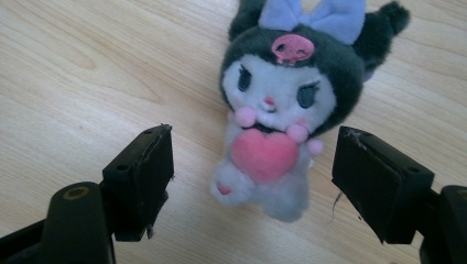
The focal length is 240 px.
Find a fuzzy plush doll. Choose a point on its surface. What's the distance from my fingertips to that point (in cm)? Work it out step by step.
Where the fingertips would meet: pixel (252, 145), depth ≈ 11.2 cm
Fuzzy plush doll: pixel (302, 58), depth ≈ 11.2 cm
Ahead = object depth - fingertip depth = 11.2 - 11.2 = 0.0 cm
Right of the fingertips ≈ 2.4 cm
Down from the fingertips ≈ -4.1 cm
Straight-line distance = sqrt(ahead^2 + right^2 + down^2) = sqrt(0.0^2 + 2.4^2 + (-4.1)^2) = 4.8 cm
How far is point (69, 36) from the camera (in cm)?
15.3
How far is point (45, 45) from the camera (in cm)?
15.4
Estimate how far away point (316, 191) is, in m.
0.162
